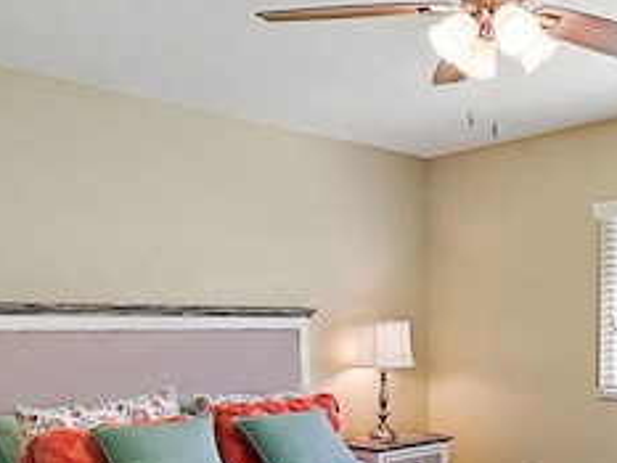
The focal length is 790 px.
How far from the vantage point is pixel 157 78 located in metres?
3.84

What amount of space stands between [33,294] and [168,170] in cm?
86

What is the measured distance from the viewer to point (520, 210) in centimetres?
450

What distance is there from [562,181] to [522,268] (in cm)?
55

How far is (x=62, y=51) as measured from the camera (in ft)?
11.7

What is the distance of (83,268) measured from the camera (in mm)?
3917

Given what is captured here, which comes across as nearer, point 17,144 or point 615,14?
point 615,14

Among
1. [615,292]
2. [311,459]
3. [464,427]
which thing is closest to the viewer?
[311,459]

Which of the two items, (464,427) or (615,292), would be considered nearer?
(615,292)

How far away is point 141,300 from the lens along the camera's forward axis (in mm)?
4045

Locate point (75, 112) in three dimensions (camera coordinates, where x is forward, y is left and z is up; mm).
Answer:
(3978, 978, 498)

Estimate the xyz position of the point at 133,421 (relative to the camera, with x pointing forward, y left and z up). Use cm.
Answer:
(347, 70, -81)

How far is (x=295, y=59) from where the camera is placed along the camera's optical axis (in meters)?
3.46

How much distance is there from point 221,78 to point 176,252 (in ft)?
2.97

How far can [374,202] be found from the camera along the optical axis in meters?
4.91

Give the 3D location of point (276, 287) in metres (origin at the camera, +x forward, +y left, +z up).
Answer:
(4.48, 0.15, -0.32)

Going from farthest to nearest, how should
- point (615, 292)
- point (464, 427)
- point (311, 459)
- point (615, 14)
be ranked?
1. point (464, 427)
2. point (615, 292)
3. point (311, 459)
4. point (615, 14)

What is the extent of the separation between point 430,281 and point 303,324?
1019 millimetres

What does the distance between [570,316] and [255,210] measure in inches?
70.5

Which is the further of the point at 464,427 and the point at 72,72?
the point at 464,427

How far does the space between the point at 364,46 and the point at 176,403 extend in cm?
176

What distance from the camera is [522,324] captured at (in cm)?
441

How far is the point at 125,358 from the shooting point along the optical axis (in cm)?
386
